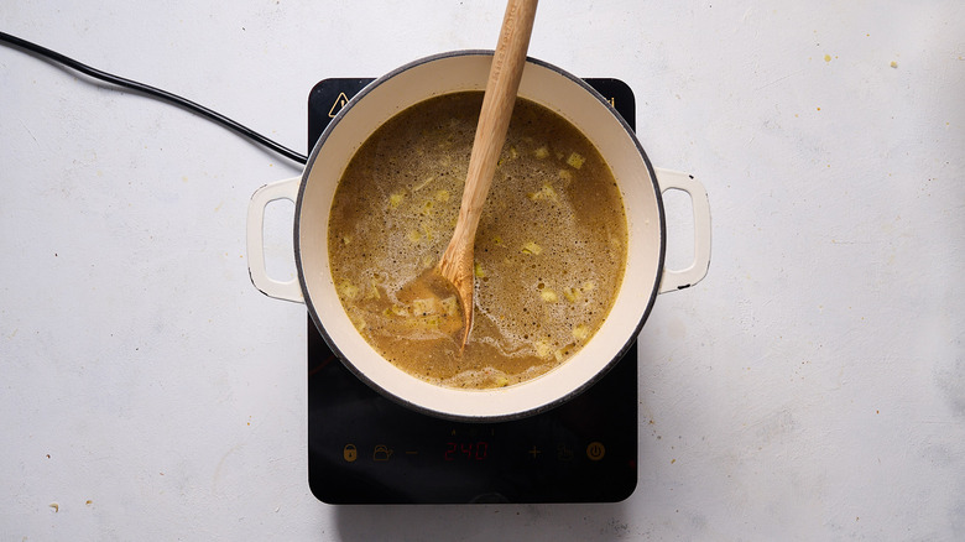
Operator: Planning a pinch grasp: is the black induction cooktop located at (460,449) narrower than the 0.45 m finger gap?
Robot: yep
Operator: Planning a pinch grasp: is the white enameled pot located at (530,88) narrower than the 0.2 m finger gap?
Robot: nope
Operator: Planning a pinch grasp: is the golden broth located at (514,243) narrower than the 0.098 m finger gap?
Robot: nope
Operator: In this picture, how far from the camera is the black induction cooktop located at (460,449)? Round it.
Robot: In camera coordinates, the black induction cooktop located at (460,449) has a depth of 77 cm.
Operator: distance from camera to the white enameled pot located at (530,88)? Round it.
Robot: The camera sees the white enameled pot located at (530,88) at a depth of 75 cm.
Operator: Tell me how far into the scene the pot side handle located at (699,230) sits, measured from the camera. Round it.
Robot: Along the camera's viewing axis, the pot side handle located at (699,230) is 70 cm out.
